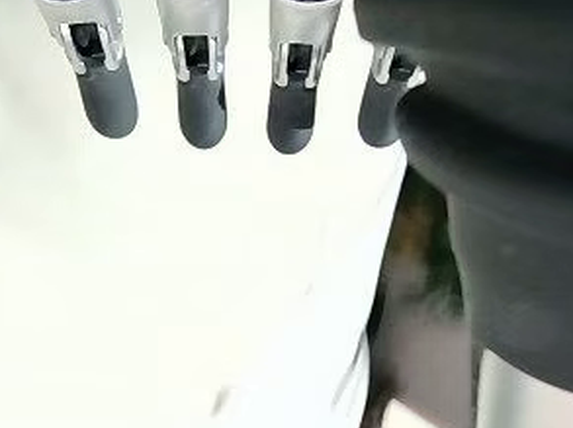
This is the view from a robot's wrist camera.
Could you estimate how far the spot at x=468, y=278 is from the camera?
Seen from the camera, the spot at x=468, y=278 lies at a depth of 2.7 inches.
Measure how far the spot at x=100, y=208 and the spot at x=413, y=92 are from each other.
Going straight from the spot at x=100, y=208 to the spot at x=413, y=92 covers 12.6 inches.
What distance is the spot at x=100, y=208 from the camera at?
The spot at x=100, y=208 is at a depth of 14.4 inches.
For this image, determine the depth of the spot at x=413, y=92.
The z-distance from the camera to the spot at x=413, y=92 is 2.7 inches.
How far is the spot at x=491, y=423 from me, looking through this camera?
Relative to the camera, the spot at x=491, y=423 sits at a depth of 2.9 inches.
Guess how far the spot at x=49, y=419 is from the lens.
From where the picture was taken, the spot at x=49, y=419 is about 15.4 inches away.
